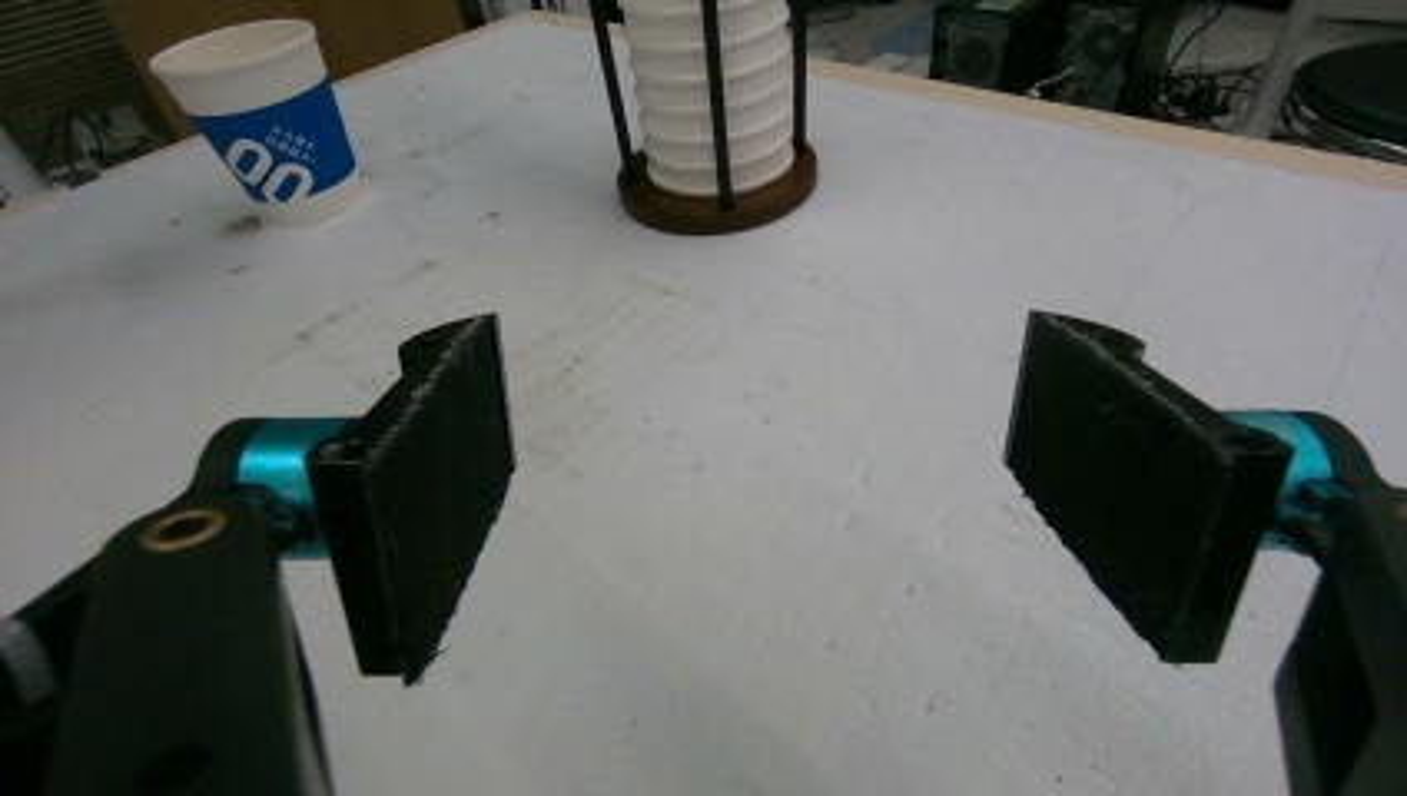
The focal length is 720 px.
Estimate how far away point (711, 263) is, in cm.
33.7
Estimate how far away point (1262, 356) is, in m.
0.254
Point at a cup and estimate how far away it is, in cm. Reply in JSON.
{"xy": [240, 74], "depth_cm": 35.8}
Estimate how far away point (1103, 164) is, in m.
0.363
